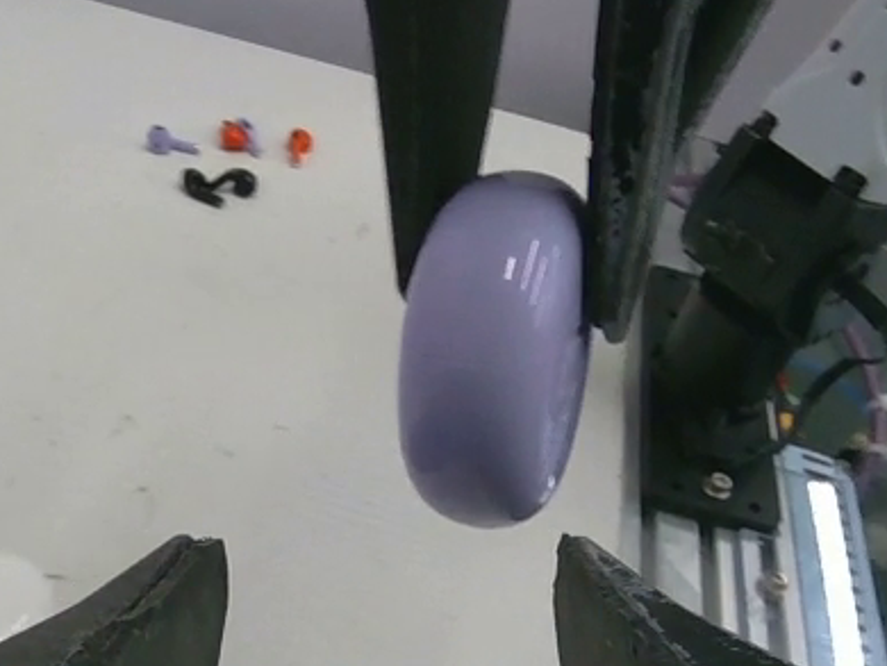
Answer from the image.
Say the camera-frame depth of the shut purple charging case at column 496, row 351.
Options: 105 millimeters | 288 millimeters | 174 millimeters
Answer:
105 millimeters
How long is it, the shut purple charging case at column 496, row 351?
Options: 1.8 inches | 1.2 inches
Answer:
1.8 inches
